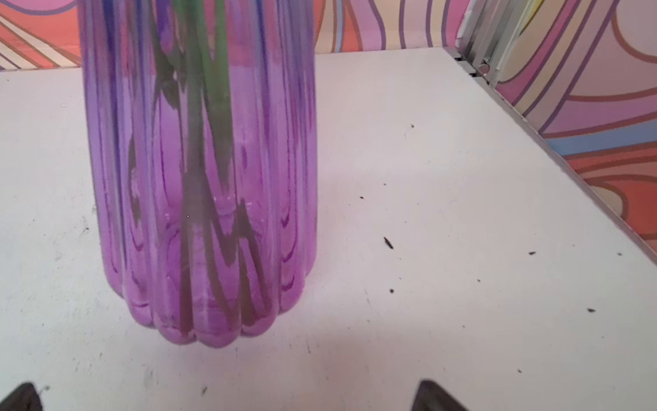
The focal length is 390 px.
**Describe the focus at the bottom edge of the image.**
The dark shapes at the bottom edge are blurry and out of focus.

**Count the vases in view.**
There is one vase.

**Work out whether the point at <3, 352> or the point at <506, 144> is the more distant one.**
the point at <506, 144>

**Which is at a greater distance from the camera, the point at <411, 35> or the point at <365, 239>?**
the point at <411, 35>

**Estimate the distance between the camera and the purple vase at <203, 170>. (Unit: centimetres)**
12.4 cm

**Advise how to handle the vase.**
Grip gently and keep it upright.

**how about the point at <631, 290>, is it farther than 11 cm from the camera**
yes

